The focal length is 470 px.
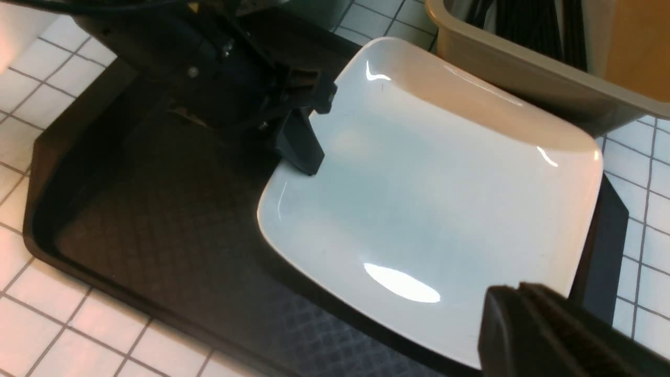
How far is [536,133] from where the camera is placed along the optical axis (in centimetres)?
43.5

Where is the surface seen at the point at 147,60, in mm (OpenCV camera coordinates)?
(-108, -75, 262)

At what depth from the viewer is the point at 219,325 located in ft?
1.09

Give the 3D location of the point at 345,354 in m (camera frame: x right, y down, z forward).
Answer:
(0.001, 0.111, 0.336)

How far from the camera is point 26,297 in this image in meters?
0.32

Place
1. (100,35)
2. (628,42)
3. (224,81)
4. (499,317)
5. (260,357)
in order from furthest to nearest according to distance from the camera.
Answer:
(628,42)
(260,357)
(224,81)
(100,35)
(499,317)

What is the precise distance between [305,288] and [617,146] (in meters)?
0.34

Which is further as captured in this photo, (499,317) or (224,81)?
(224,81)

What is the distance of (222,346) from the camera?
0.32 m

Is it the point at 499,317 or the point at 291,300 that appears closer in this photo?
the point at 499,317

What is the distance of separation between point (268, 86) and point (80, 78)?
0.668ft

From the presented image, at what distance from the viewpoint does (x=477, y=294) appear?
0.37 meters

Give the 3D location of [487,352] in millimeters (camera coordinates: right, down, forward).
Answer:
(31, 33, 101)

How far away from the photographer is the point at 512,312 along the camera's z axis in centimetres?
9.5

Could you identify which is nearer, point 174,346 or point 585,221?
point 174,346

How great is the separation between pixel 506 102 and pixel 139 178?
12.75 inches

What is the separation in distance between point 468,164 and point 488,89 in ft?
0.23

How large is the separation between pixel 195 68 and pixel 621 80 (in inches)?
16.47

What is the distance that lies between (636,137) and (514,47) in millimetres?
197

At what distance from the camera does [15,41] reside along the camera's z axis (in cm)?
40.0

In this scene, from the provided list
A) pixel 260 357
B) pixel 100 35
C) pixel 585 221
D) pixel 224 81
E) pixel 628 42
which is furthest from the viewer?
pixel 628 42

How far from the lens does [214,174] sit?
1.268 feet

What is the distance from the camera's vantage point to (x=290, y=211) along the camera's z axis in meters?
0.38
